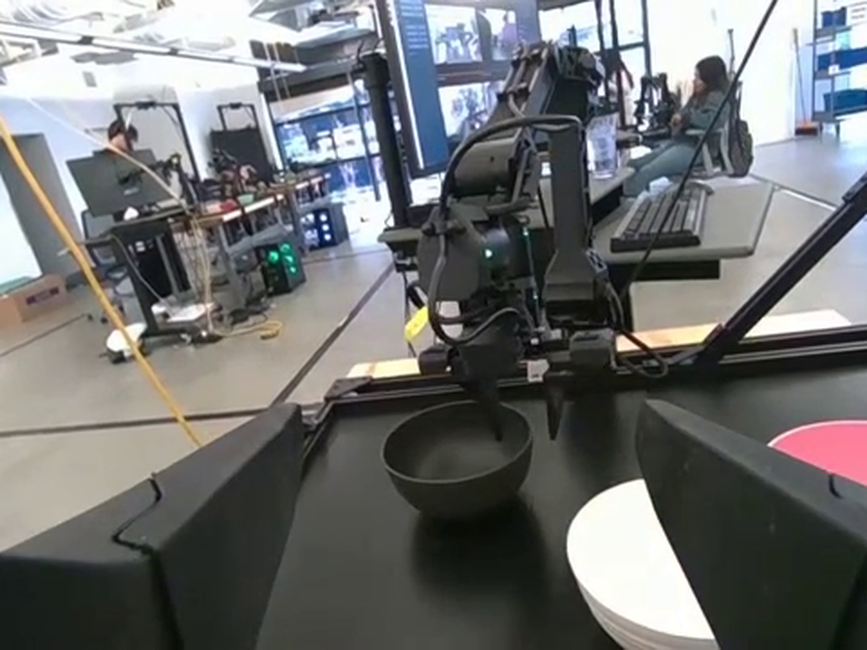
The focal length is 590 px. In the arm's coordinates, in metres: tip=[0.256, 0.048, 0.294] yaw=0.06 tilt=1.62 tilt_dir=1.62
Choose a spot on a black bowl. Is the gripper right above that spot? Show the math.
Black bowl: pixel (461, 484)
Where the gripper would land: below the image
Offset right in the image ≈ -0.023 m
Offset up in the image ≈ 0.347 m
Image right, in the arm's axes = (cos(yaw), sin(yaw)) = (cos(0.06), sin(0.06)) = (0.998, 0.060)
Image up, in the arm's axes = (-sin(yaw), cos(yaw)) = (-0.060, 0.998)
Move = offset right × image right + offset up × image up = -0.023 × (0.998, 0.060) + 0.347 × (-0.060, 0.998) = (-0.044, 0.345) m
Target = tip + move = (0.256, 0.048) + (-0.044, 0.345) = (0.212, 0.393) m
Length of the move = √((-0.044)² + 0.345²) = 0.348 m
Lined up (within 0.02 m)? 0.348 ≥ 0.02, so no
